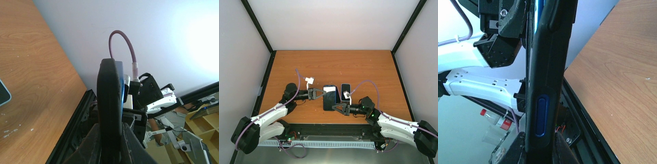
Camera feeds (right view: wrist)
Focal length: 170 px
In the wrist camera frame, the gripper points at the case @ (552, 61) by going up.
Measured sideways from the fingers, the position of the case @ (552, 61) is 0.4 centimeters to the right.
